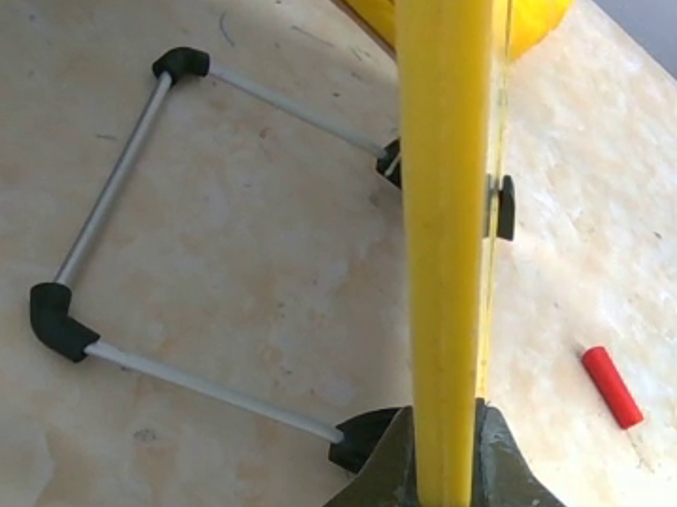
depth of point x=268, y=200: 13.1 in
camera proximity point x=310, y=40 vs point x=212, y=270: Point x=212, y=270
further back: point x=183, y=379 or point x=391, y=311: Point x=391, y=311
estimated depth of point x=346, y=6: 18.1 in
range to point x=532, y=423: 13.4 in
